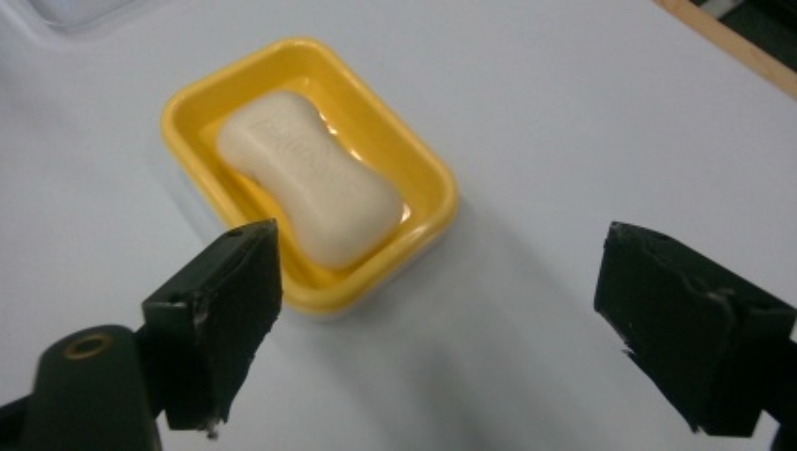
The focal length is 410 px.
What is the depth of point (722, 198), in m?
0.249
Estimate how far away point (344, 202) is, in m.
0.174
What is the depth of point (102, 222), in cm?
20.1
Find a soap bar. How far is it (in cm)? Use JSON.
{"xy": [341, 203], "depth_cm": 17.3}
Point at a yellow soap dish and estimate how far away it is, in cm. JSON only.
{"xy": [297, 66], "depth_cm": 21.9}
